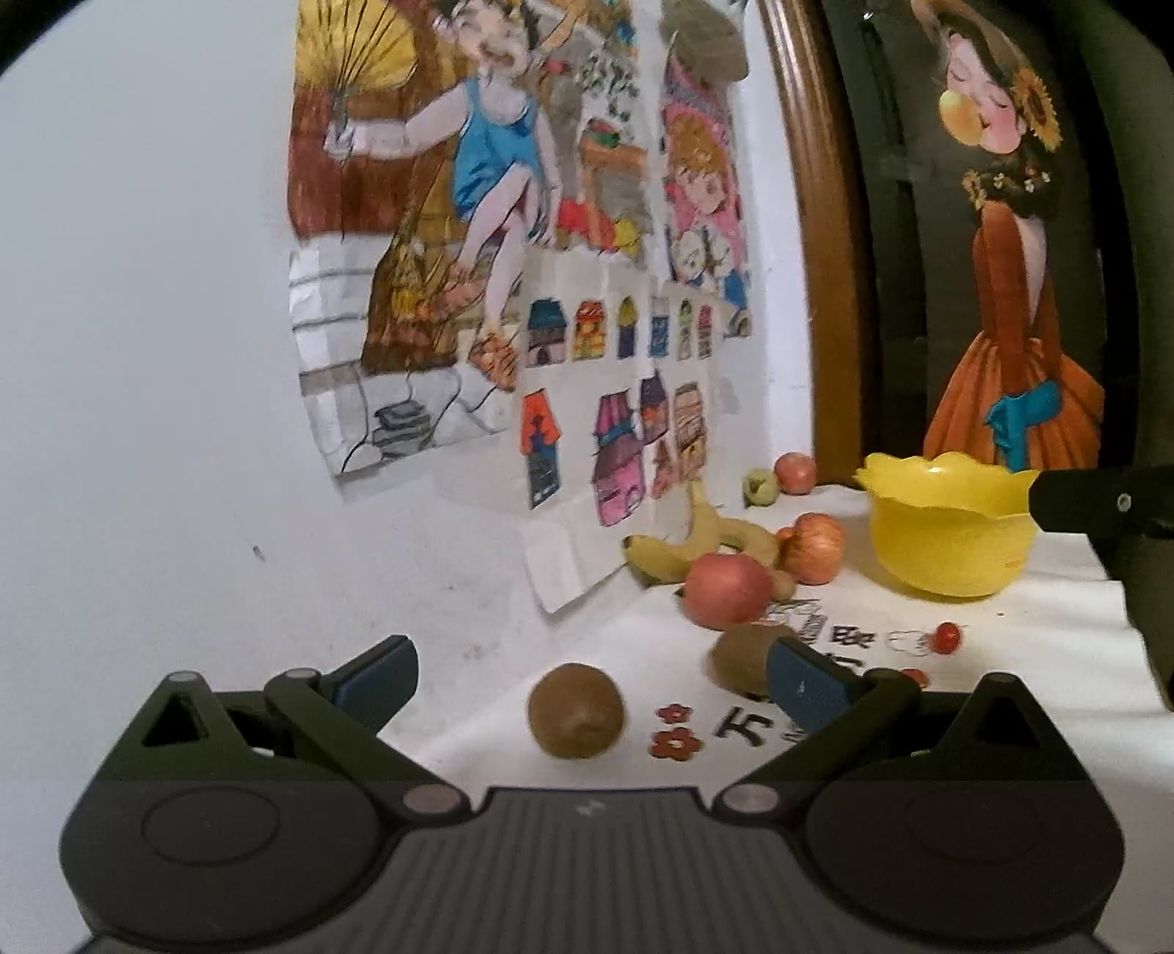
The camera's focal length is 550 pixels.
Operator: If a detector's box for the small green fruit at 760,485 landed squarely on the plain kiwi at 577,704, is the box displaced to the left or right of where it belongs?
Robot: left
Operator: If things can only be pushed leftward in the camera's view, which of the small green fruit at 760,485 or the plain kiwi should be pushed to widen the gap between them?
Robot: the plain kiwi
